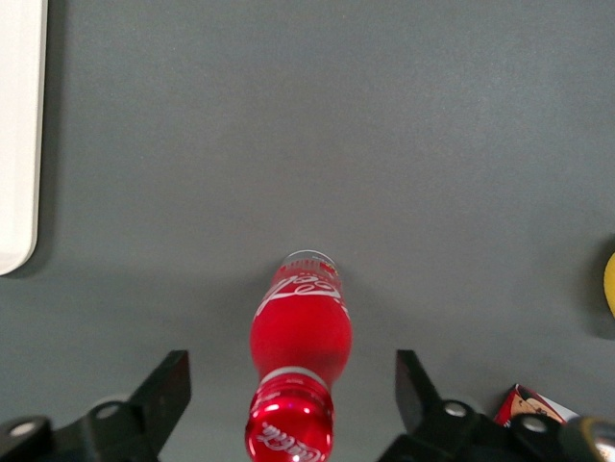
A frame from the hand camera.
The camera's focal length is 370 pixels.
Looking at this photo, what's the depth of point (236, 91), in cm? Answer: I'd say 27.8 centimetres.
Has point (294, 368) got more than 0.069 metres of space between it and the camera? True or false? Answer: True
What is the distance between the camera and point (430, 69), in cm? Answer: 27.8 centimetres.
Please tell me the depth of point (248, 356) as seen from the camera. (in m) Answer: I'd say 0.303 metres.
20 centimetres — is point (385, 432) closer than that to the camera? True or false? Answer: False
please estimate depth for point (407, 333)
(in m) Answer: 0.302 metres.
